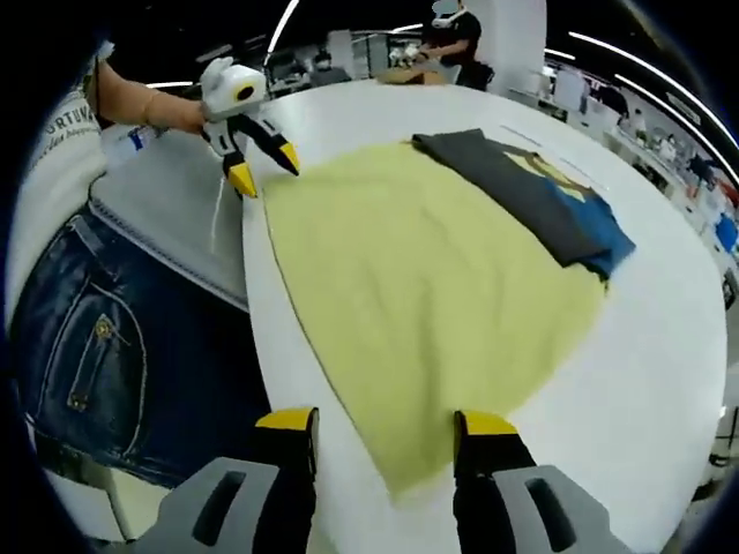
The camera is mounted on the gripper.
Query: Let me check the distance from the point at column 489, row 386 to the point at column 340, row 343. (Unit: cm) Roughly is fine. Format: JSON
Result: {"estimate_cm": 9}
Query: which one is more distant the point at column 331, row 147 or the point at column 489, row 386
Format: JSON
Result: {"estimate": "point at column 331, row 147"}
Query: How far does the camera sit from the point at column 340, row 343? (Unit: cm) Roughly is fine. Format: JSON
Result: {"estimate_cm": 15}
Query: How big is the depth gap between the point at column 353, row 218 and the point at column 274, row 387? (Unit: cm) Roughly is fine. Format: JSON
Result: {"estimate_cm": 8}
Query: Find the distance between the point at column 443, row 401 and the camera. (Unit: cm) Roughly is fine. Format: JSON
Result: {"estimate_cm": 12}
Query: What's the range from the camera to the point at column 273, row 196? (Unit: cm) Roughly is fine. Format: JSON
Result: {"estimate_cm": 27}
